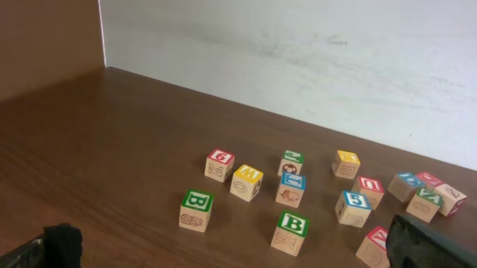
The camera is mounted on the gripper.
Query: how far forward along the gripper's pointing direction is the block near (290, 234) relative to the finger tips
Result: 6.0 inches
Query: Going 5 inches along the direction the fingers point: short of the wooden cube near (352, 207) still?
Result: Yes
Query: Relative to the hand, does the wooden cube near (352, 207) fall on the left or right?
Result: Right
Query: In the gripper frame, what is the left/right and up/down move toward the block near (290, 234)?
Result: Right by 2.6 inches, down by 5.9 inches
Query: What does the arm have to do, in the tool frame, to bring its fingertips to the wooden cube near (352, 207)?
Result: Right by 6.0 inches, down by 6.3 inches, forward by 8.1 inches
